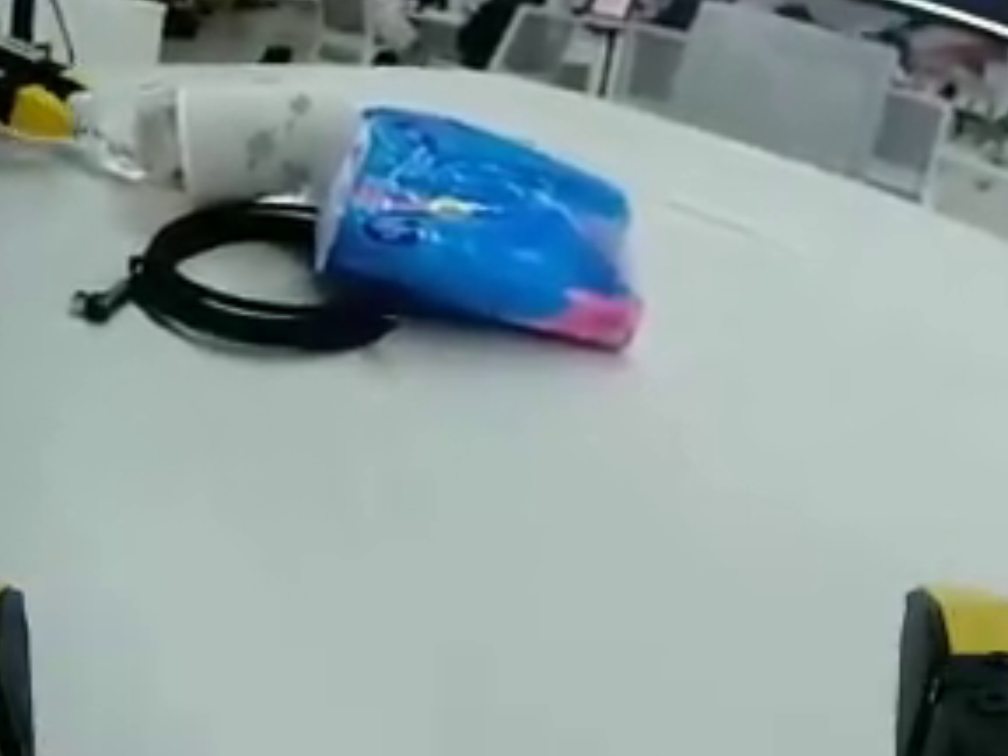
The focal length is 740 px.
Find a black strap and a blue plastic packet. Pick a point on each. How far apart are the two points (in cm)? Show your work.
Black strap: at (337, 327), depth ≈ 27.8 cm
Blue plastic packet: at (446, 215), depth ≈ 30.0 cm
Gap in the image plane ≈ 6.0 cm
Depth gap = 30.0 - 27.8 = 2.2 cm
Distance = sqrt(gap in the image plane^2 + depth gap^2) = sqrt(6.0^2 + 2.2^2) = 6.4 cm
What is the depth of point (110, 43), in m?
2.105
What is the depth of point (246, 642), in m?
0.147
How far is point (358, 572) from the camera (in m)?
0.176
